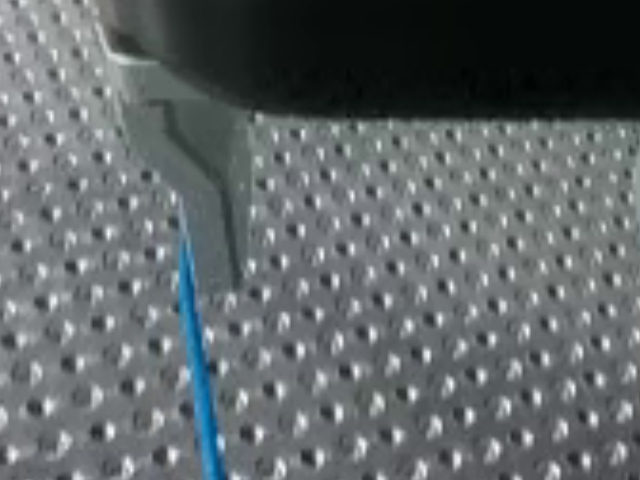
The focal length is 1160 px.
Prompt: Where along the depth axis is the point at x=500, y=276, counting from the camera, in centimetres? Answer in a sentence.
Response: The distance from the camera to the point at x=500, y=276 is 44.4 cm.

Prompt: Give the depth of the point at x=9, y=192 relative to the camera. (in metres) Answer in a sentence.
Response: From the lens, the point at x=9, y=192 is about 0.420 m away.

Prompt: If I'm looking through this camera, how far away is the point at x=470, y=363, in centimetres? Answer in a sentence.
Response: The point at x=470, y=363 sits 40.3 cm from the camera.

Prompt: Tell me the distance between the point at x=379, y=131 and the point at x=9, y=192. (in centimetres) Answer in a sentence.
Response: The Euclidean distance from the point at x=379, y=131 to the point at x=9, y=192 measures 16.2 cm.

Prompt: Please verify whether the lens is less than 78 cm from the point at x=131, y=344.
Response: yep

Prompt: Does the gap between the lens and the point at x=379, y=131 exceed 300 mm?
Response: yep

